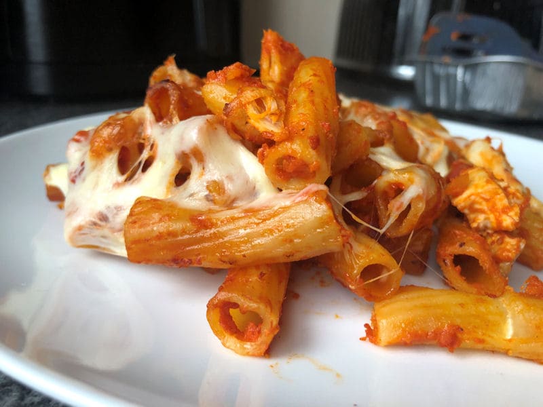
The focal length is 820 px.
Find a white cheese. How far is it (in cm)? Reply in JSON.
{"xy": [172, 144], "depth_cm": 19.2}
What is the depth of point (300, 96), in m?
0.19
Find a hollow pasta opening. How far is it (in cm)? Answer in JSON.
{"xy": [241, 322], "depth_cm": 17.9}
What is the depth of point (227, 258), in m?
0.18
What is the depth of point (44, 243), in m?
0.21
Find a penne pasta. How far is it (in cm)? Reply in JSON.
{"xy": [234, 231], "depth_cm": 17.7}
